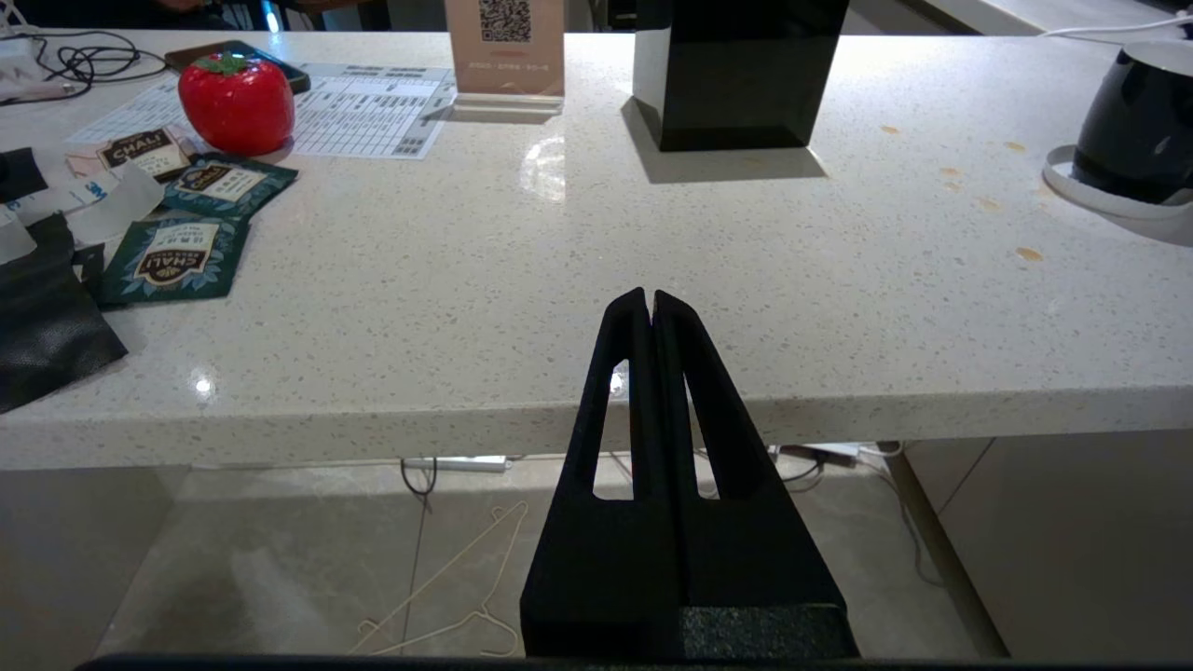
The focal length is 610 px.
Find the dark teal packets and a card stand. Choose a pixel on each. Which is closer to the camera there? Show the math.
Dark teal packets: pixel (176, 261), depth ≈ 37.8 cm
Card stand: pixel (505, 47), depth ≈ 55.3 cm
Compare the depths: 37.8 < 55.3
Closer to the camera: dark teal packets
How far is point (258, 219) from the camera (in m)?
0.429
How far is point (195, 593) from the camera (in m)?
1.109
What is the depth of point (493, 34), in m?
0.545
